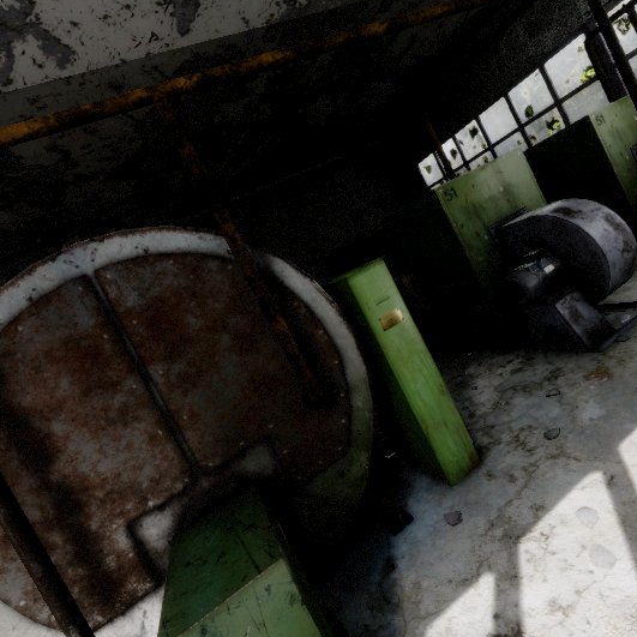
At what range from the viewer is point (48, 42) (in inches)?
192

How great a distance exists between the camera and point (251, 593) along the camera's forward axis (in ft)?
6.87

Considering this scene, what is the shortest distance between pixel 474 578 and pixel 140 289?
137 inches

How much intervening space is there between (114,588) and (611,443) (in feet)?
14.4

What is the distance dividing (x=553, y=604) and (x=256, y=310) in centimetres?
300

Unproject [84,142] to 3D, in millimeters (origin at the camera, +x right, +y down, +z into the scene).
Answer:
(-4467, -3389, 7229)

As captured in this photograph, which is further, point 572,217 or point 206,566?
point 572,217

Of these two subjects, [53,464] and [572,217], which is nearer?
[53,464]

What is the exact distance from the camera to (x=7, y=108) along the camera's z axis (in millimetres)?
5612

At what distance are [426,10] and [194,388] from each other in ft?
14.3

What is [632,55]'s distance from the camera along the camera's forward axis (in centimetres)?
827

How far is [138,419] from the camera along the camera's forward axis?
3225 mm

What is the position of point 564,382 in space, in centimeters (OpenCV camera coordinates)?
(309, 78, 482)

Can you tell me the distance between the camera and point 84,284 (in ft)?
10.3

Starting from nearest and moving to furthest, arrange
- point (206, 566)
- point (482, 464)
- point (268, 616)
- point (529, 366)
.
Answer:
1. point (268, 616)
2. point (206, 566)
3. point (482, 464)
4. point (529, 366)

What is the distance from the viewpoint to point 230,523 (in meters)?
2.82

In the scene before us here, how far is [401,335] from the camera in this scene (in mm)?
4001

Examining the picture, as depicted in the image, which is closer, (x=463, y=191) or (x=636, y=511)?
(x=636, y=511)

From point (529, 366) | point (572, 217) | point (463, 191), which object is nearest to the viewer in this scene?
point (572, 217)

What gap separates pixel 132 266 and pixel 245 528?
221cm

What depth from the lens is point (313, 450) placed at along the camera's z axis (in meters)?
3.63

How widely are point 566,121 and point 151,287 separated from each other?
1198cm

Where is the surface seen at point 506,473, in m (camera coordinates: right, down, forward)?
(1.87, 1.52, 3.88)
